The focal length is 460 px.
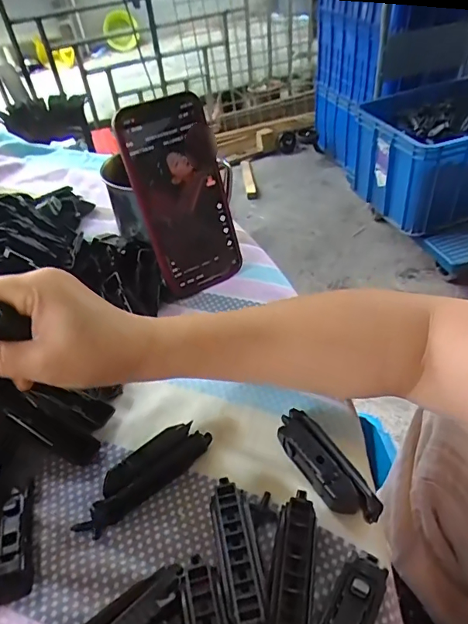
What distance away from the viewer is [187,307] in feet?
1.352

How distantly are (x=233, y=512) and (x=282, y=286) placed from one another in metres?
0.217

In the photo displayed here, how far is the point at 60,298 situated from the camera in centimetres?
25.6

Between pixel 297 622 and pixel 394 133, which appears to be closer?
pixel 297 622

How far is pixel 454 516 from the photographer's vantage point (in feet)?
1.283

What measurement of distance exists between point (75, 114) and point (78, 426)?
230.6cm

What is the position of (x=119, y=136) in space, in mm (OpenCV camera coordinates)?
(-89, -137, 362)

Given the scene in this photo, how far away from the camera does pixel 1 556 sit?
0.254 m

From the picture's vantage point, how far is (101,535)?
26.9 cm

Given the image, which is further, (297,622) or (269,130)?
(269,130)

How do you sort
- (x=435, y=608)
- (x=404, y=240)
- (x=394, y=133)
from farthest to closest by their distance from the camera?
(x=404, y=240) > (x=394, y=133) > (x=435, y=608)

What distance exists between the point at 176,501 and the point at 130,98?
263.6 centimetres

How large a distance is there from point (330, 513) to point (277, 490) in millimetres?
33

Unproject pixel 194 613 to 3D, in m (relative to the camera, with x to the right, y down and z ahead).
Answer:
(-0.019, 0.144, 0.221)

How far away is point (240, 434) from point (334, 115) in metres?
2.004

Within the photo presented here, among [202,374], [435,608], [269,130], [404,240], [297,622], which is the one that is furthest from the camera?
[269,130]

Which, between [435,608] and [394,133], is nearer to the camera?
[435,608]

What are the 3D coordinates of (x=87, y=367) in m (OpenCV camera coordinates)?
(-0.081, 0.030, 0.254)

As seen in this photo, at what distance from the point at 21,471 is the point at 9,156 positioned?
1.701 ft

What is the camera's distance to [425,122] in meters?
1.710

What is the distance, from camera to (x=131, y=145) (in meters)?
0.363

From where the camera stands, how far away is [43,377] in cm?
25.0

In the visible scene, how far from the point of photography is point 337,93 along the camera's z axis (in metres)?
2.371
